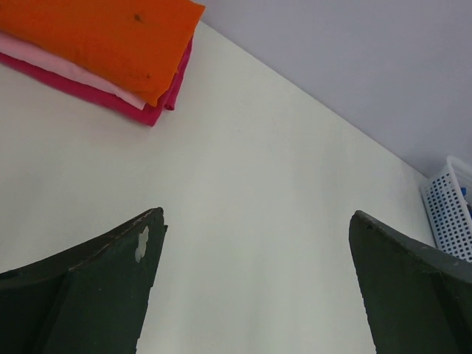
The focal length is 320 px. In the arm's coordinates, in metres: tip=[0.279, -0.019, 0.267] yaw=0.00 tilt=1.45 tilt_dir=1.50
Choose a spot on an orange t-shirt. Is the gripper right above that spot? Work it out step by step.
Orange t-shirt: at (83, 37)
Going straight down, the gripper lands at: (115, 303)
Gap right in the image ≈ -0.113 m
Gap up in the image ≈ 0.253 m
Image right, in the arm's axes = (cos(yaw), sin(yaw)) = (cos(0.00), sin(0.00)) = (1.000, 0.000)
Image up, in the arm's axes = (-sin(yaw), cos(yaw)) = (0.000, 1.000)
Move = gap right × image right + gap up × image up = -0.113 × (1.000, 0.000) + 0.253 × (0.000, 1.000) = (-0.113, 0.253) m
New position = tip + move = (0.279, -0.019) + (-0.113, 0.253) = (0.166, 0.234) m
Distance to move = √((-0.113)² + 0.253²) = 0.277 m
Lined up (within 0.02 m)? 0.277 ≥ 0.02, so no
